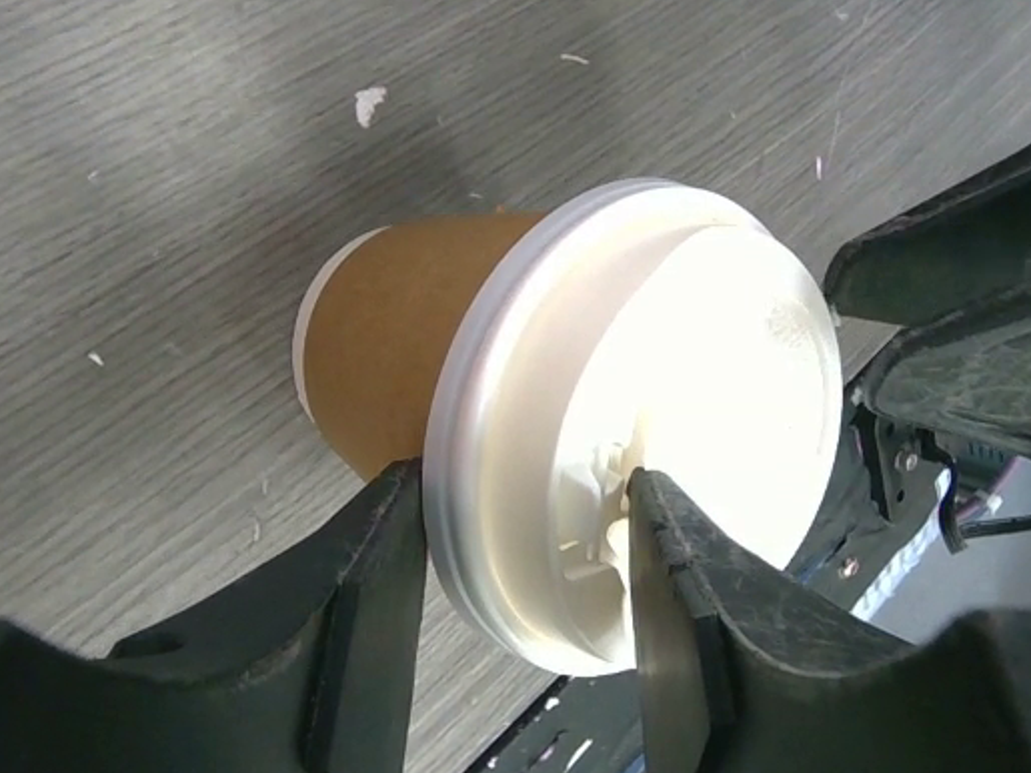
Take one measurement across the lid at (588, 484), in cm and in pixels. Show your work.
True size ≈ 7.8 cm
Edges: (483, 626), (773, 238)
Size in the image = √((773 − 483)² + (626 − 238)²) = 484 px
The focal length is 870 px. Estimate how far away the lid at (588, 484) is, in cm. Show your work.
Distance from the camera = focal length × true size ÷ size in the image = 870 × 7.8 ÷ 484 = 14.0 cm
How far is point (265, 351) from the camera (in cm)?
20.0
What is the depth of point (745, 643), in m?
0.071
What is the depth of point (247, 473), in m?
0.204
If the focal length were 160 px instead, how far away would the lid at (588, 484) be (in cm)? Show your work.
Distance from the camera = focal length × true size ÷ size in the image = 160 × 7.8 ÷ 484 = 2.6 cm
